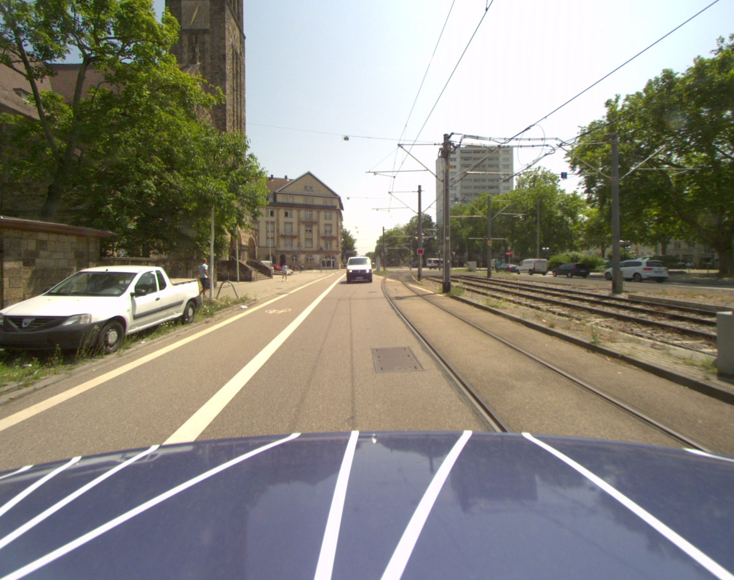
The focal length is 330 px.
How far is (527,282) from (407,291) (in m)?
12.4

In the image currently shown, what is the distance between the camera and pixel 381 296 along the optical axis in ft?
49.4

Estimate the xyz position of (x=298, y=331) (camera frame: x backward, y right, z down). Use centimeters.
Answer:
(-820, -172, 101)

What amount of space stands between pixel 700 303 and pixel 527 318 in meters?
8.13

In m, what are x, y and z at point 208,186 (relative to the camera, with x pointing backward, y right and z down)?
(-9.94, -4.94, -3.20)

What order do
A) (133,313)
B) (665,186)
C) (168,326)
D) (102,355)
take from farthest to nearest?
(665,186)
(168,326)
(133,313)
(102,355)

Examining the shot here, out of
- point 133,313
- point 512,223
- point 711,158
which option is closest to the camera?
point 133,313

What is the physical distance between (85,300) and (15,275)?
2.86m

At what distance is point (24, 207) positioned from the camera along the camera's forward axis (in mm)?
18613

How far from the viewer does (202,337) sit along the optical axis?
7883 millimetres

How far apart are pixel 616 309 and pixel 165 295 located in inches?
563

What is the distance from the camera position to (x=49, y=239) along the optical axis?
885cm

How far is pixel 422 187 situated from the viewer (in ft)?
85.7

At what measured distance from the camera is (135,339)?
6215 millimetres

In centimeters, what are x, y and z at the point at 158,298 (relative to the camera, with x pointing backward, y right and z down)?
(-727, -466, 18)

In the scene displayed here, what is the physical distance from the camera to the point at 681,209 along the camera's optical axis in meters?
30.5

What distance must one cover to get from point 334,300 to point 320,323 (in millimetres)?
5366

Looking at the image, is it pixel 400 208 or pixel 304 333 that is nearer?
pixel 304 333

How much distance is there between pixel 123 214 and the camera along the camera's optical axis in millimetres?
12154

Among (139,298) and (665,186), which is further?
(665,186)

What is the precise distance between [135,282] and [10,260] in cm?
414

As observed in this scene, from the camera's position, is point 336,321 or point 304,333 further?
point 336,321

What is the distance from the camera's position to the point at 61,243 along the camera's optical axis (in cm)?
924
